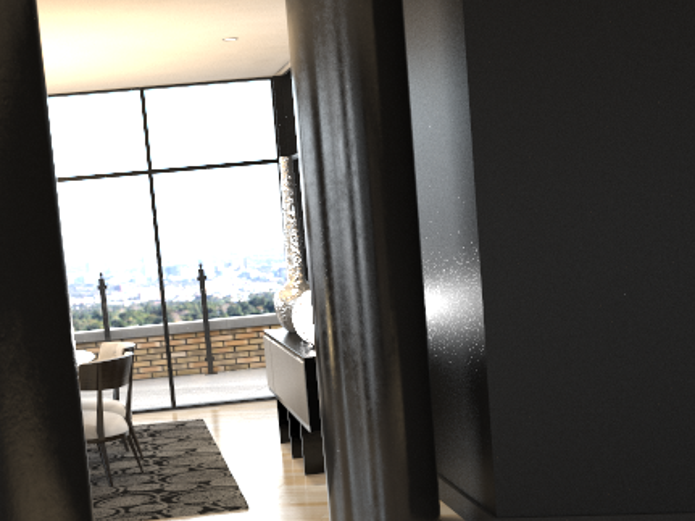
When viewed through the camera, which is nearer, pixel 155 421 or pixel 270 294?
pixel 155 421

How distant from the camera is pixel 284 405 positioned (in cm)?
939

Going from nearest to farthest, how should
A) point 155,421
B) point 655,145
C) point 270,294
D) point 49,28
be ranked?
1. point 655,145
2. point 49,28
3. point 155,421
4. point 270,294

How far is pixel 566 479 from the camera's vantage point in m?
6.40

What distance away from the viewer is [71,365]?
333cm

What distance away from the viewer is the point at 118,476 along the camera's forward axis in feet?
29.5

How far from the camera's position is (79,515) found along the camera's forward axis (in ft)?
10.8

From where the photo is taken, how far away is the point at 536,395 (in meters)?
6.42

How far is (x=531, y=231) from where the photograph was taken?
21.0ft

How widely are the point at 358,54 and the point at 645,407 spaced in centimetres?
206

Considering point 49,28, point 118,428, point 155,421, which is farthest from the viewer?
point 155,421

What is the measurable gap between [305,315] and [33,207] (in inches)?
211

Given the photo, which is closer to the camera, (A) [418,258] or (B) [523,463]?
(B) [523,463]

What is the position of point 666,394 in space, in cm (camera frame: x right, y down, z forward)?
(140, 59, 629)

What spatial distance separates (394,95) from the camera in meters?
6.74

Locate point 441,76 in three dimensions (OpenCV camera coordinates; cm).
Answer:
(44, -85, 689)

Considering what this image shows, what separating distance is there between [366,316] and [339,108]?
3.16ft

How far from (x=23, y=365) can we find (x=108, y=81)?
27.9 ft

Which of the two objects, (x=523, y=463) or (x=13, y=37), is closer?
(x=13, y=37)

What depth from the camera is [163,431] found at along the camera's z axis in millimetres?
10852

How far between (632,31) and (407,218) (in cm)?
131

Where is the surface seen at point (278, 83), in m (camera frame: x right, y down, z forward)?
(-0.59, -1.47, 12.19)

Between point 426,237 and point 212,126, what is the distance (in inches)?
201
